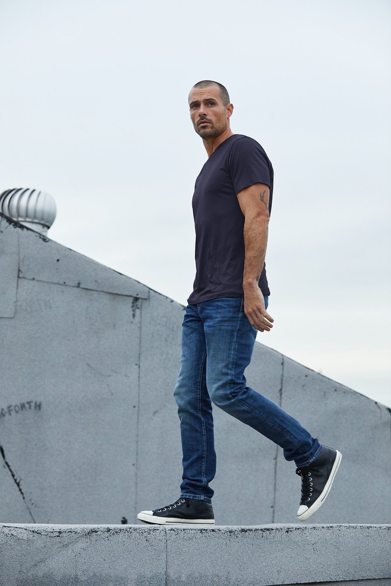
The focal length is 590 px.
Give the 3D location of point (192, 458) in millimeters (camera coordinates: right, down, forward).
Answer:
(-15, 787, 2779)

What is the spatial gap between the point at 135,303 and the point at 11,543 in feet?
10.1

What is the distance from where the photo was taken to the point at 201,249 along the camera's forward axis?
9.34 ft

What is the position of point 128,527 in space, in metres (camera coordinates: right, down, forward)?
(-0.27, 0.95, 2.37)

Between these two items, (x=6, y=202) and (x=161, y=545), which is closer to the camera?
(x=161, y=545)

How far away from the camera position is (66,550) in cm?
225

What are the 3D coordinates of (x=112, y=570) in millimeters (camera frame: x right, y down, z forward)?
(-326, 1092, 2303)

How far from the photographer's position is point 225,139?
2926 mm

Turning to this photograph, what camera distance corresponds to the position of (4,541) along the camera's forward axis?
7.19 feet

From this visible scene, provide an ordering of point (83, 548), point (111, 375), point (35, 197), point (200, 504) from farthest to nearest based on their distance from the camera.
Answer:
point (35, 197)
point (111, 375)
point (200, 504)
point (83, 548)

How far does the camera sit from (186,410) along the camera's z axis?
2.82 meters

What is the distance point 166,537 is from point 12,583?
0.61m

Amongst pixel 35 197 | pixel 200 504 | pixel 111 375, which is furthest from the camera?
pixel 35 197

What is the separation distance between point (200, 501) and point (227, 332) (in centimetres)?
81

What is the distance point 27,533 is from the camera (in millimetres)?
2221

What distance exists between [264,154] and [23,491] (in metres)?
3.33

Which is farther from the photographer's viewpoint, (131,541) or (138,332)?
(138,332)

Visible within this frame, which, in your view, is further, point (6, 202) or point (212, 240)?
point (6, 202)

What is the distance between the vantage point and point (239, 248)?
2.75m

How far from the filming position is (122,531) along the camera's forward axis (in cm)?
234

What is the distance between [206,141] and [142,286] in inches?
93.5

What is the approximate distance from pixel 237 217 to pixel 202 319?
1.66ft

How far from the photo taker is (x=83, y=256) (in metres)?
5.04
